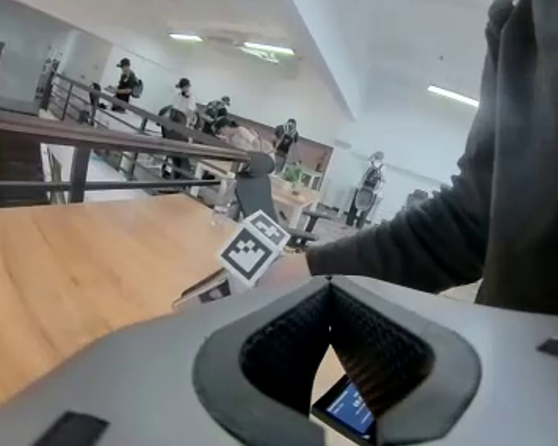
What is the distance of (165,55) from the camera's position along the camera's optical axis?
4271 millimetres

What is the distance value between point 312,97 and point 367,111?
102.2 cm

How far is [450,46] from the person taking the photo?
1.793 meters

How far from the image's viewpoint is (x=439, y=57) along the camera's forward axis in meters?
2.082

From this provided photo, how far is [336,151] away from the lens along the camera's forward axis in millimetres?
3815

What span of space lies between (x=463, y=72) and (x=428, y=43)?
2.430 ft

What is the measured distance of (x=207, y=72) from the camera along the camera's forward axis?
13.827 feet

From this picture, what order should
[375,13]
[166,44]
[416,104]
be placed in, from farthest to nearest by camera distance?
[166,44], [416,104], [375,13]

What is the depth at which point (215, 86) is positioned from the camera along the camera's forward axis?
4230 millimetres

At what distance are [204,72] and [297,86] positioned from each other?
202.6cm

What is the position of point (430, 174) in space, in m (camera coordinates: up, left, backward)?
(0.719, -2.461, -3.306)

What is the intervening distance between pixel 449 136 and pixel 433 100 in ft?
2.259

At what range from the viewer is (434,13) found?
1461 mm

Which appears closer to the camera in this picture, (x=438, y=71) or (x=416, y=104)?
(x=438, y=71)

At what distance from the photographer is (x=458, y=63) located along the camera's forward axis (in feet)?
6.583

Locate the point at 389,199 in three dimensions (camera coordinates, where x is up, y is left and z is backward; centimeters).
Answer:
(33.9, -179.9, -360.2)

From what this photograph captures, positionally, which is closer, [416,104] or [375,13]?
[375,13]
